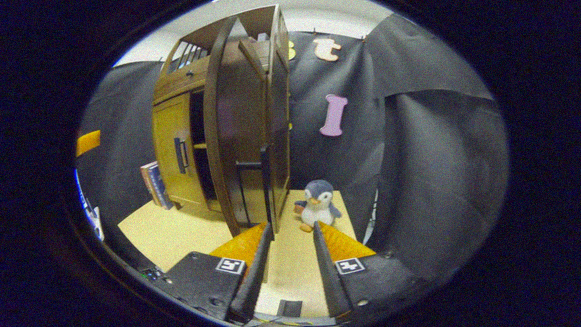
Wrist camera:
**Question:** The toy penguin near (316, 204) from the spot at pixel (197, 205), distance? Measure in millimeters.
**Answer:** The distance is about 455 mm.

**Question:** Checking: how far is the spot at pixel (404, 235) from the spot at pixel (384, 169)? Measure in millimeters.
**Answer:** Straight line: 501 mm.

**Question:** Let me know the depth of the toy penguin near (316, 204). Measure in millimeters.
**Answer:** Looks like 493 mm.

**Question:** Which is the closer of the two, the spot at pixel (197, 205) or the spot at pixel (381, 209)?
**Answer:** I'd say the spot at pixel (197, 205).

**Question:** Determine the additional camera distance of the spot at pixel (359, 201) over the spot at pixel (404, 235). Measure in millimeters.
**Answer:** The spot at pixel (359, 201) is 517 mm farther back.

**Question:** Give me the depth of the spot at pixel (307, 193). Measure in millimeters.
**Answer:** Around 511 mm.

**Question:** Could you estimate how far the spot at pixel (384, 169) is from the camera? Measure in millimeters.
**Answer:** I'd estimate 818 mm.

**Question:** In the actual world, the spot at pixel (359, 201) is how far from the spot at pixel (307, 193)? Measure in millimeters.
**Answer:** approx 703 mm

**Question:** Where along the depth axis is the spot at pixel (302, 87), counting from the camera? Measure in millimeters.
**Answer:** Its depth is about 794 mm.

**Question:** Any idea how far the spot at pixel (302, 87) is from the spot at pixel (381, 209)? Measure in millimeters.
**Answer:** 1042 mm or so.

